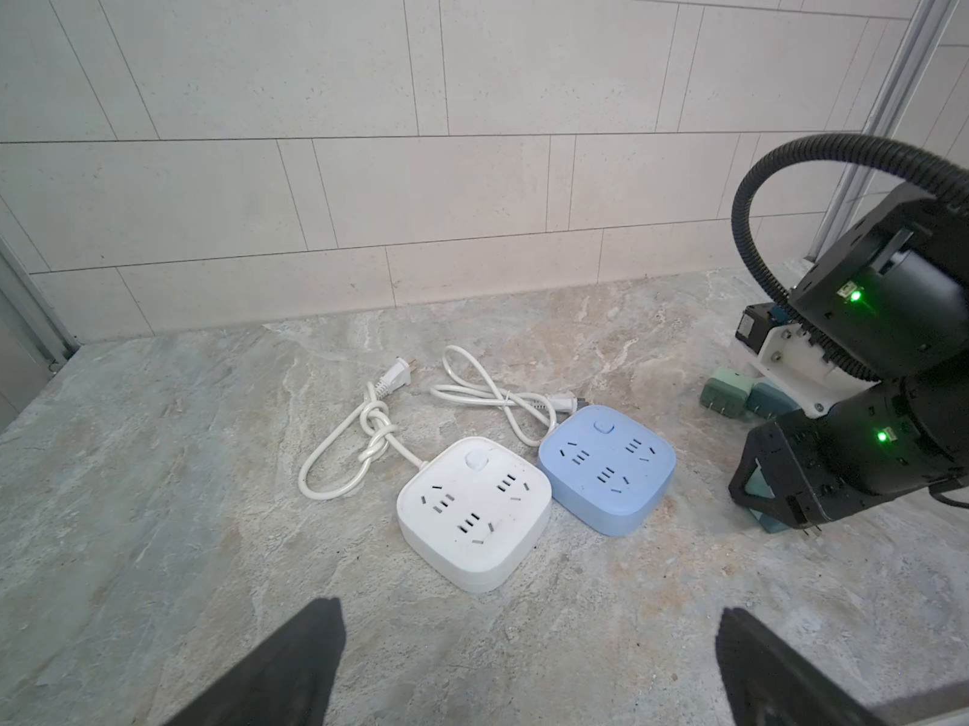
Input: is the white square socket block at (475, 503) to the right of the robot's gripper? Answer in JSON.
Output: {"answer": false}
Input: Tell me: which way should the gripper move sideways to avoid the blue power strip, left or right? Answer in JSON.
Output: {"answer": "left"}
